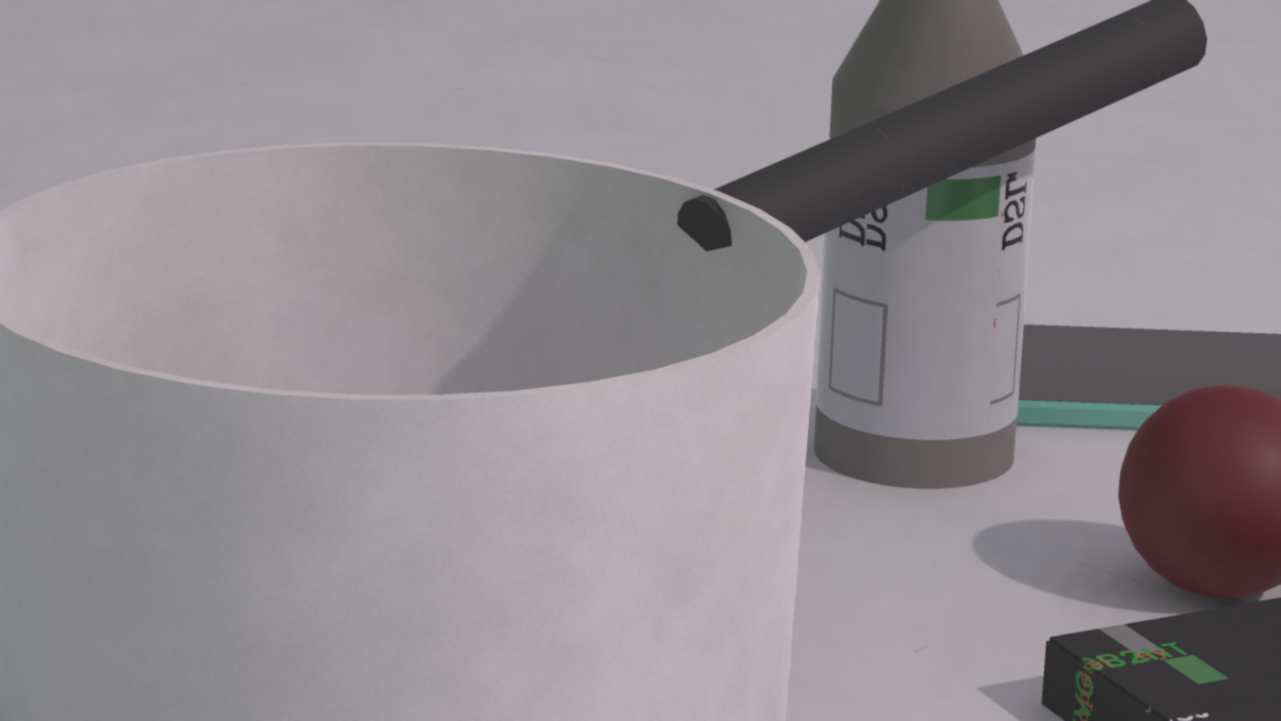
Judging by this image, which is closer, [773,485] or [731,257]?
[773,485]

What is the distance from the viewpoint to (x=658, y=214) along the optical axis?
905mm

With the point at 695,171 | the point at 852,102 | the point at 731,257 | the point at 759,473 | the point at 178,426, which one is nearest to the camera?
the point at 178,426

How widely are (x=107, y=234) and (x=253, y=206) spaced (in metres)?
0.043

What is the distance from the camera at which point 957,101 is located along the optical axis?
93.2cm

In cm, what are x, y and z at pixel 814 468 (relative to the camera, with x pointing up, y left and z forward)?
(-3.1, -5.1, 103.6)

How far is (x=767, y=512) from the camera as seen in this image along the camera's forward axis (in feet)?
2.642

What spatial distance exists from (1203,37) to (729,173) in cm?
37.5

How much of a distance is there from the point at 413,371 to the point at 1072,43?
0.197 metres

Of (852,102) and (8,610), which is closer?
(8,610)

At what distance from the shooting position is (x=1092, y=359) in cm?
111.2

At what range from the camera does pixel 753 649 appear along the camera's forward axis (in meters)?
0.814

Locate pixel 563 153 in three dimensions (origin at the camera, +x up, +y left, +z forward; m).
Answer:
(0.078, 0.029, 1.350)

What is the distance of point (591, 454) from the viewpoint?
2.477 feet

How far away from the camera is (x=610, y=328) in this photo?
92.2 cm

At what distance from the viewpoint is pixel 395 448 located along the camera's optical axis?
0.742 metres

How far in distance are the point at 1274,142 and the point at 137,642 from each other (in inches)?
28.97
